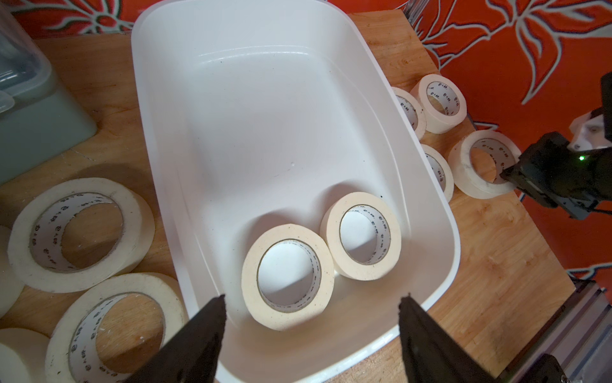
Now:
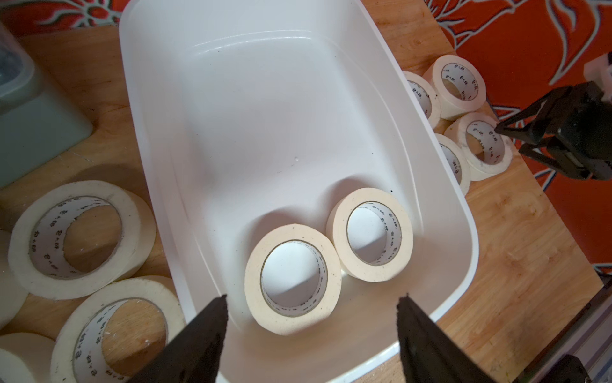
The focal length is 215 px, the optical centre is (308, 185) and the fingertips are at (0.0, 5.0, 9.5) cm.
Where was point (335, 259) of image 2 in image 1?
[328, 259]
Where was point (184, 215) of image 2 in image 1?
[186, 213]
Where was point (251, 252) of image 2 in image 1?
[248, 251]
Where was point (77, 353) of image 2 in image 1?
[73, 347]
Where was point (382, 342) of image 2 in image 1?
[371, 335]
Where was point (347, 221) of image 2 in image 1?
[340, 222]
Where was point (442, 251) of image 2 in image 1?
[428, 253]
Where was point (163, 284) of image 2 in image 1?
[162, 279]
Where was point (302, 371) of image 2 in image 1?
[296, 362]
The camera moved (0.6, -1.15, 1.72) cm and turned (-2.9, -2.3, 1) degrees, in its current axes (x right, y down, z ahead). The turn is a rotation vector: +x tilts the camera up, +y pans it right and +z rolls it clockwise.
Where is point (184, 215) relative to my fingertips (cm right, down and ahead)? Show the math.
Match in image 1: (186, 213)
Lens distortion: small
Corrected for the turn = (186, 213) rotated by (2.9, 2.3, -1) degrees = (198, 204)
Disparity in x = 198 - 184 = 14 px
Pixels from centre = 198 - 308 = -110 px
Depth = (focal length * move right - pixels from centre * move ahead) / disparity = (215 * 0.6 - (-110) * 1.72) / 14 = (129 - (-189.2)) / 14 = 318.2 / 14 = 22.7 cm
Right of the camera ~ -13.2 cm
Down from the camera ~ 2.9 cm
Offset = (right, down, depth) - fingertips = (-13.2, 2.9, 22.7) - (0.0, 5.0, 9.5) = (-13.2, -2.1, 13.2) cm
Is that point where the fingertips would close? no
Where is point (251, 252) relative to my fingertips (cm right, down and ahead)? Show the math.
Match in image 1: (248, 251)
Lens distortion: small, but non-square pixels can throw off triangulation
Depth by eye ~ 28.5 cm
Right of the camera ~ -7.7 cm
Down from the camera ~ 8.3 cm
Offset = (right, down, depth) - fingertips = (-7.7, 8.3, 28.5) - (0.0, 5.0, 9.5) = (-7.7, 3.3, 19.0) cm
Is that point where the fingertips would close? no
